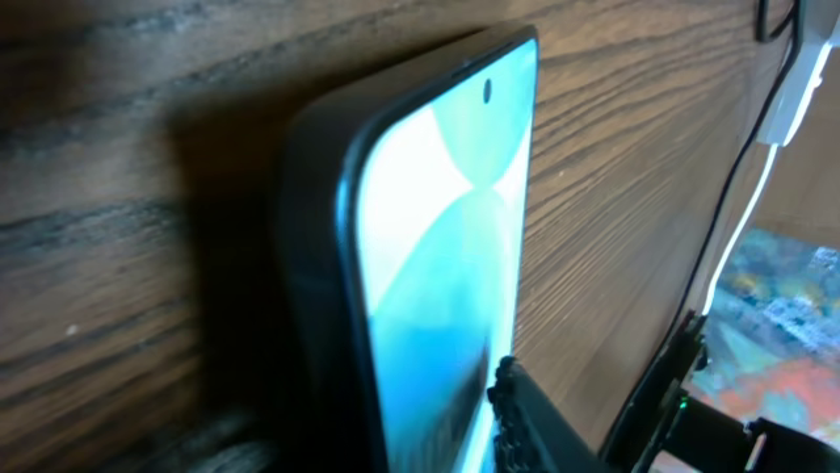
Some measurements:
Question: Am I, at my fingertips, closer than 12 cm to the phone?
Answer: yes

